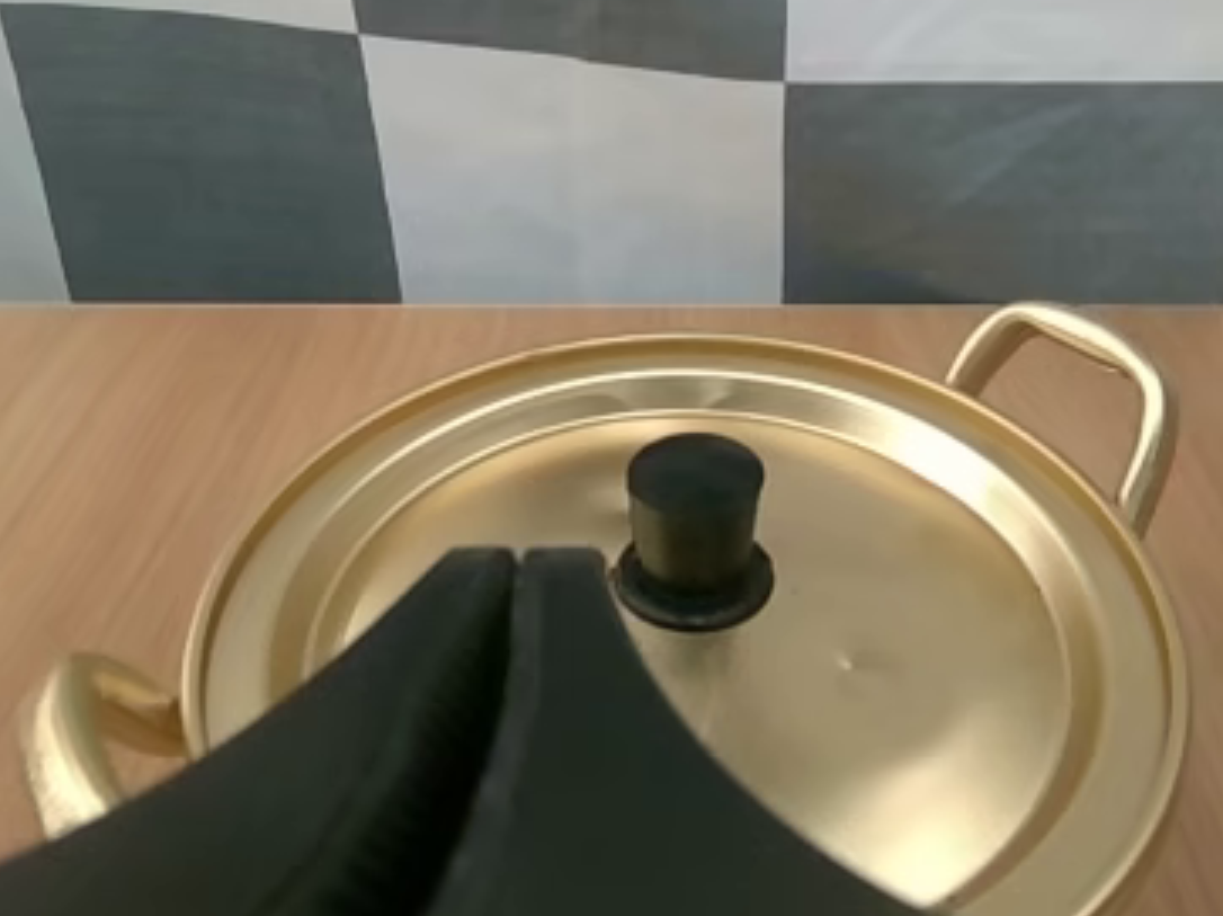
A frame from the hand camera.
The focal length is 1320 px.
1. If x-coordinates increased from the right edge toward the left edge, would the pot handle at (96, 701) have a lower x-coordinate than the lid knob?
No.
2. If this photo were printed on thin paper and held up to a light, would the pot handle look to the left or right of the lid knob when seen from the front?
Left.
